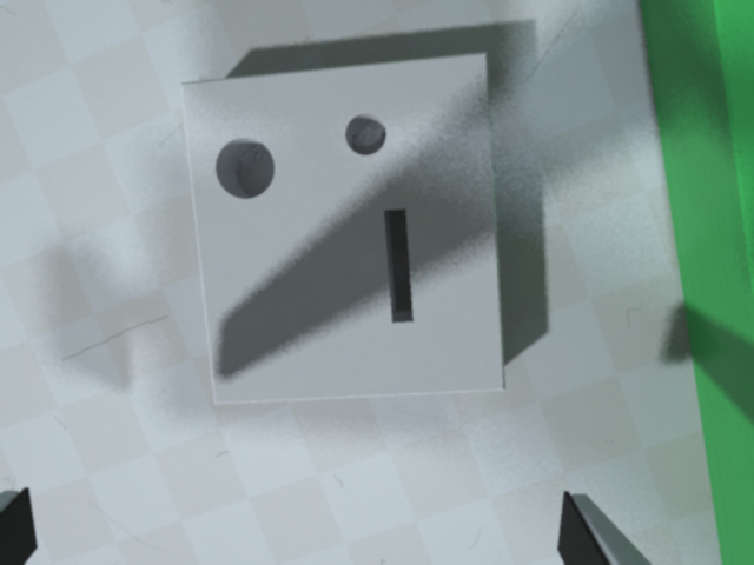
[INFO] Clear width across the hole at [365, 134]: 0.008m
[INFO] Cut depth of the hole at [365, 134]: 0.011m
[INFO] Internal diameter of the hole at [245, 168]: 0.012m
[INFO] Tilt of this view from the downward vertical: 8°
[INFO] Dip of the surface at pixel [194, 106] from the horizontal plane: 0°
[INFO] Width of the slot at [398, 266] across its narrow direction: 0.004m
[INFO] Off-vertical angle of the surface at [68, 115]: 90°
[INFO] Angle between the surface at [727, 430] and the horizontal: 90°
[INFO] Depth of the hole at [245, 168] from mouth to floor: 0.013m
